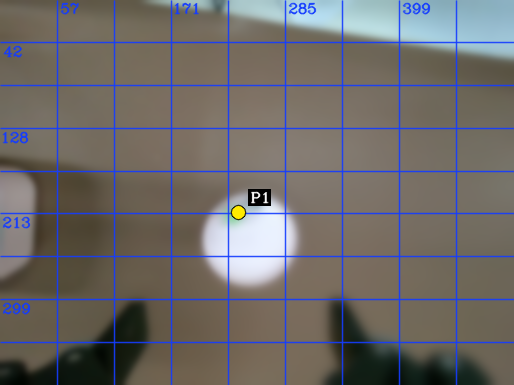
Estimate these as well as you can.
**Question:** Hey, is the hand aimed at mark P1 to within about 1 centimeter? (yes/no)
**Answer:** no

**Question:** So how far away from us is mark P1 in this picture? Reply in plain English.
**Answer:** Roughly 59.1 centimeters.

